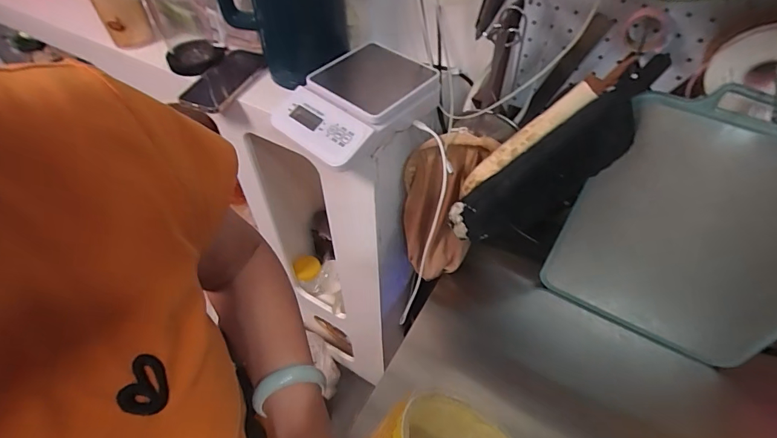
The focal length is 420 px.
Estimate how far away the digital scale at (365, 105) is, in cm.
62.8
